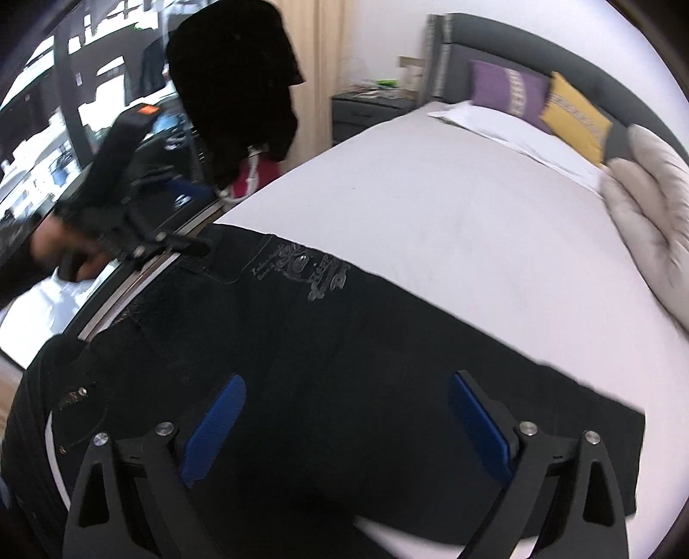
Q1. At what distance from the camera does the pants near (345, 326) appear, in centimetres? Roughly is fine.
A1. 26

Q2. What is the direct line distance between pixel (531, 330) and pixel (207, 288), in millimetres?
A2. 375

